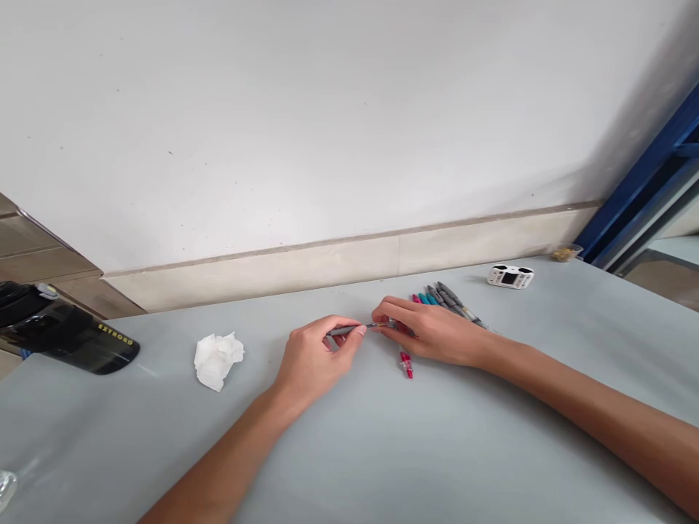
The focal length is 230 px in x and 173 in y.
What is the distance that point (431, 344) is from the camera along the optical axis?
295 mm

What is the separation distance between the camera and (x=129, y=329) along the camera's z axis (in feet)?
1.301

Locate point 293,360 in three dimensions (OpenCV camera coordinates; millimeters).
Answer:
(-66, 153, 264)

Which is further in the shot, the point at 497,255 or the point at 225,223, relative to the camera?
the point at 497,255

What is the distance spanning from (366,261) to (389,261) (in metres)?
0.048

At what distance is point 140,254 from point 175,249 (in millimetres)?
69

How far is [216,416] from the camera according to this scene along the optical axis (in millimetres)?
280

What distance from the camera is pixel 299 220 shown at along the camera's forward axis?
0.392m

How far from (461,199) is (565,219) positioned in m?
0.202

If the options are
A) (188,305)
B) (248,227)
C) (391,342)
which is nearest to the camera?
(391,342)

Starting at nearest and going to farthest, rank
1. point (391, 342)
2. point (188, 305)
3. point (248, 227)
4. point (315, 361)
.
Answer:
point (315, 361) → point (391, 342) → point (248, 227) → point (188, 305)

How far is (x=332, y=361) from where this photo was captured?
26.9cm

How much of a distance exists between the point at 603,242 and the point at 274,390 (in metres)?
0.633

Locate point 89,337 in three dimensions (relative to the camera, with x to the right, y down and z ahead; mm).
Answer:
(-398, 155, 294)

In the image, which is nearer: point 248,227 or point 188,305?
point 248,227

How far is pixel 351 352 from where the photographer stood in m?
0.284

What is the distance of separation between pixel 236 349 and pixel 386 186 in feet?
1.357

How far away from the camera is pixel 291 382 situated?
25.1cm

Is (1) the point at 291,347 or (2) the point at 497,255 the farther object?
(2) the point at 497,255

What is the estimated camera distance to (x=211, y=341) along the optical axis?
34.1 cm

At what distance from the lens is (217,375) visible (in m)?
0.303

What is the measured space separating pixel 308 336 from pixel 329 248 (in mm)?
223

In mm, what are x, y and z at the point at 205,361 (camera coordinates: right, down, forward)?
(-219, 201, 322)
